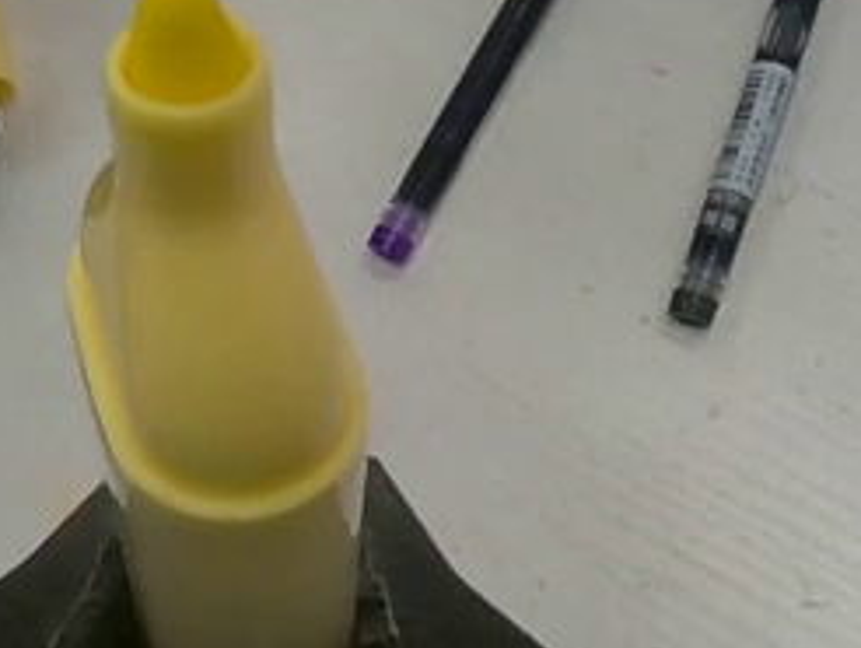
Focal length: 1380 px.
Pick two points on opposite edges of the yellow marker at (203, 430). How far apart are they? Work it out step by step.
Real span ≈ 1.4 cm
Endpoints: (107, 453), (366, 392)
Apparent span = √((366 − 107)² + (453 − 392)²) = 266 px
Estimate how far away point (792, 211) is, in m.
0.287
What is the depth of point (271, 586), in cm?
7.9
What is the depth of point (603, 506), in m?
0.280
